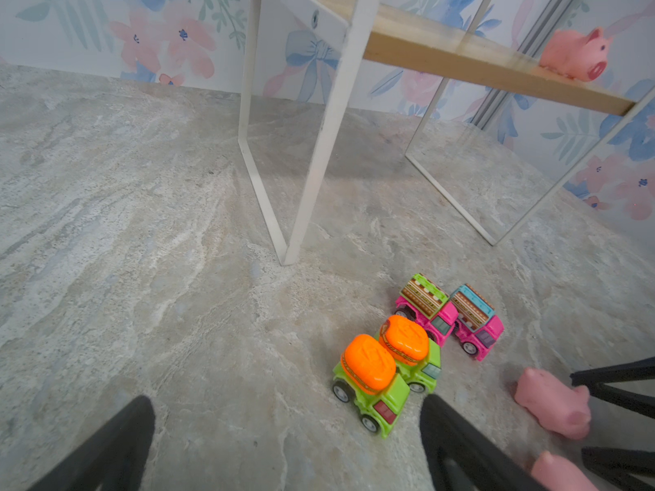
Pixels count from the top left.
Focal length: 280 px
Which way to the small soft pink toy pig near (576, 53) from the tool tip, left or right?
1. left
2. right
-> 2. right
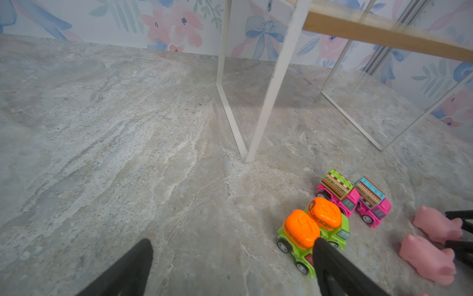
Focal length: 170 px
Which way to the small soft pink toy pig near (429, 222) from the tool tip, left or right?
1. right
2. left
-> 1. right
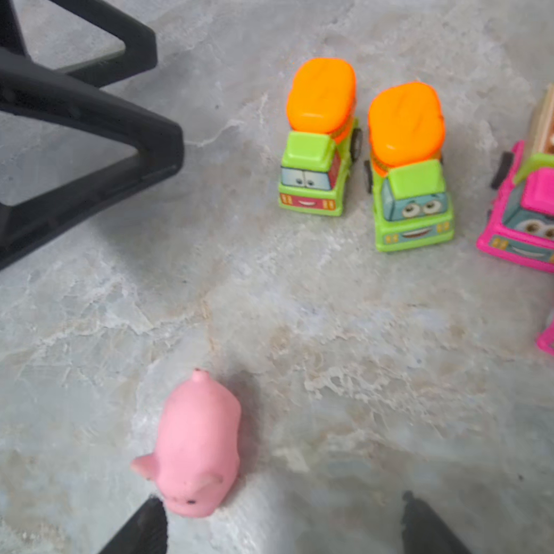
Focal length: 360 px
Which way to the small pink plastic pig near (192, 464) from the tool tip, left or right?
1. right
2. left
-> 2. left
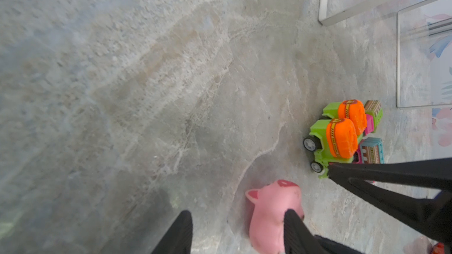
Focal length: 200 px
Which way to the small pink plastic pig near (279, 197) from the tool tip, left or right?
1. left
2. right
-> 2. right
